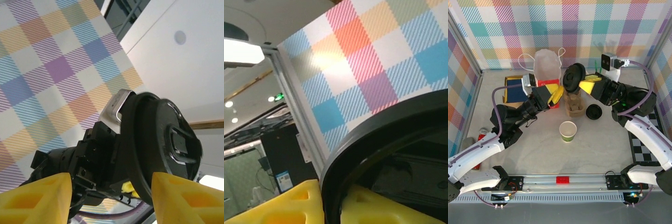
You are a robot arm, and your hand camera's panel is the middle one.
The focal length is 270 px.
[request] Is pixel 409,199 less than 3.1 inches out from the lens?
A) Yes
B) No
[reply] B
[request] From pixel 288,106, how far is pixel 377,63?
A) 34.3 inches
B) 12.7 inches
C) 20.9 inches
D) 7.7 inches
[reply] B
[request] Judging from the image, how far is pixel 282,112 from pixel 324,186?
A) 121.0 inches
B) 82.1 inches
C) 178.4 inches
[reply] C
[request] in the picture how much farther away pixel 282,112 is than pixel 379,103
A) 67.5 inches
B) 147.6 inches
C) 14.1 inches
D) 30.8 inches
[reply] B
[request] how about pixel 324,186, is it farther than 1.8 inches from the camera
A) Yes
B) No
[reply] A
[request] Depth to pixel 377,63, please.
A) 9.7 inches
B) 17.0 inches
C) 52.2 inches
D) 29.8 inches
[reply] D
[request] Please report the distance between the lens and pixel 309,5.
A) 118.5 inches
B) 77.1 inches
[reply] A
